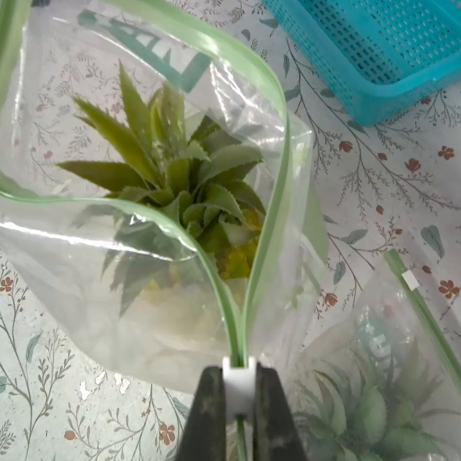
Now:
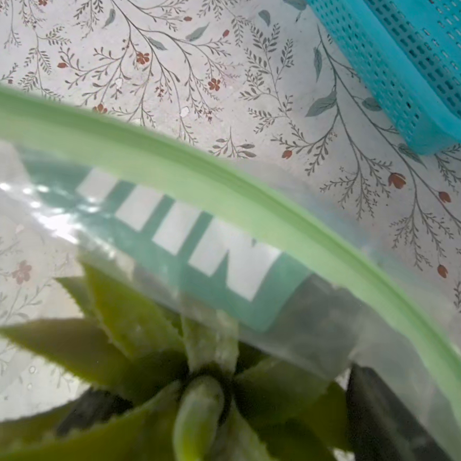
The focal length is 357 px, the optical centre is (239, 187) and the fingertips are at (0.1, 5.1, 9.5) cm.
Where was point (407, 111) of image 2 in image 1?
[345, 89]
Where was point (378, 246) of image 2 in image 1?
[330, 194]
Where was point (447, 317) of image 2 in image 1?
[382, 242]
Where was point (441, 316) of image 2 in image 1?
[377, 242]
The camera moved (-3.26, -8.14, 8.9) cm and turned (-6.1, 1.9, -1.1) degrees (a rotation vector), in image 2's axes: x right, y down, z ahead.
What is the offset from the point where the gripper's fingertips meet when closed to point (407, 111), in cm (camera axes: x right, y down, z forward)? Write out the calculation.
In image 1: (345, 89)
Lens distortion: small
Corrected for the turn = (345, 89) rotated by (6.1, -1.9, 1.1) degrees = (338, 50)
Disparity in x = 338 - 407 = -69 px
Pixels from centre = 338 - 239 = 99 px
Depth = (focal length * move right - pixels from centre * move ahead) / disparity = (357 * (-3.26) - 99 * 8.9) / (-69) = (-1163.82 - 881.1) / (-69) = -2044.92 / (-69) = 29.6 cm
Right of the camera: about 13.9 cm
Down from the camera: about -5.9 cm
From the fingertips = (right, down, depth) - fingertips = (13.9, -5.9, 29.6) - (0.1, 5.1, 9.5) = (13.8, -11.0, 20.1) cm
Between the fingers? no
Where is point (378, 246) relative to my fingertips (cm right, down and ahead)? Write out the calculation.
In image 1: (330, 194)
Lens distortion: small
Corrected for the turn = (330, 194) rotated by (6.1, -1.9, 1.1) degrees = (318, 158)
Disparity in y = 158 - 246 = -88 px
Pixels from centre = 158 - 187 = -29 px
Depth = (focal length * move down - pixels from centre * move ahead) / disparity = (357 * (-8.14) - (-29) * 8.9) / (-88) = (-2905.98 - (-258.1)) / (-88) = -2647.88 / (-88) = 30.1 cm
Right of the camera: about 11.7 cm
Down from the camera: about 4.6 cm
From the fingertips = (right, down, depth) - fingertips = (11.7, 4.6, 30.1) - (0.1, 5.1, 9.5) = (11.6, -0.5, 20.6) cm
Between the fingers? no
